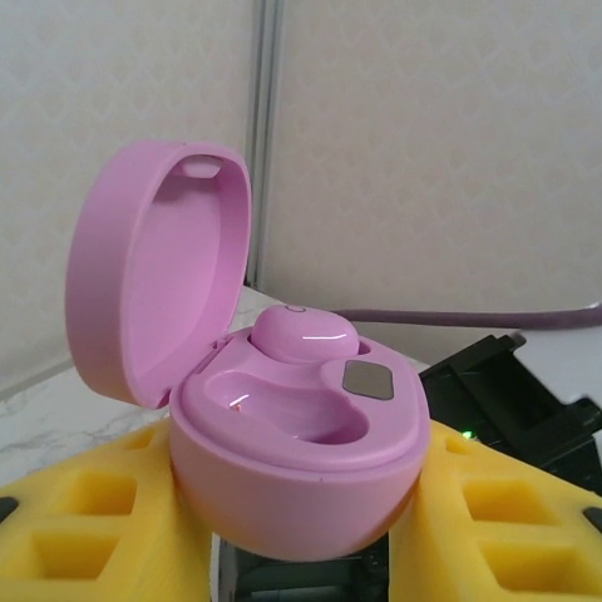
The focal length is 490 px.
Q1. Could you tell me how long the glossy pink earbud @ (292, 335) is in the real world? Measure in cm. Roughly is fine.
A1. Approximately 2 centimetres

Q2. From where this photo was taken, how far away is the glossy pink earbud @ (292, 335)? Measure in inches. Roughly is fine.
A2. Approximately 4 inches

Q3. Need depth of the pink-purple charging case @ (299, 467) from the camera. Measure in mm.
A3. Approximately 66 millimetres

